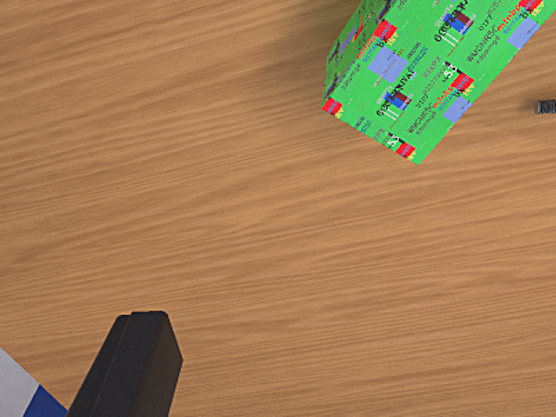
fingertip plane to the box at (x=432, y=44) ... 208 mm.
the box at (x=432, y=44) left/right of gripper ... Right.
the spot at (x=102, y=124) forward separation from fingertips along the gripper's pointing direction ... 293 mm.
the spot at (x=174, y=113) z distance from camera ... 403 mm.
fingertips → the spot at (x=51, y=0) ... 358 mm.
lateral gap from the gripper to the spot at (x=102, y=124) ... 194 mm to the left.
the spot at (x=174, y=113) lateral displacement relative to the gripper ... 137 mm to the left.
